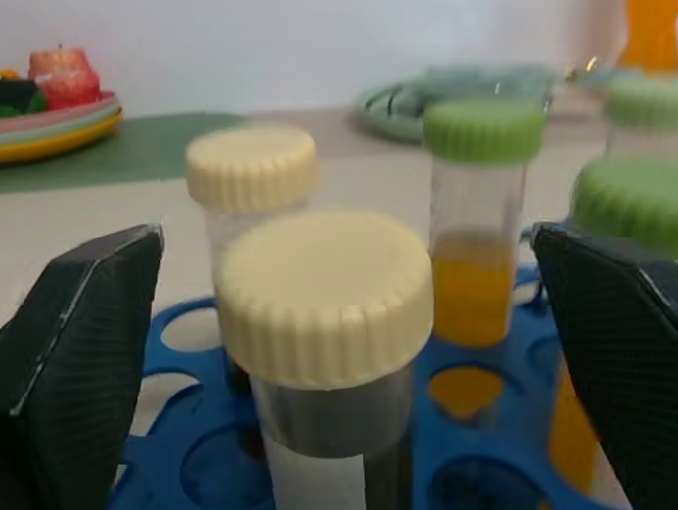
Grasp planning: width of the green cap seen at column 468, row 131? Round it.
0.03 meters

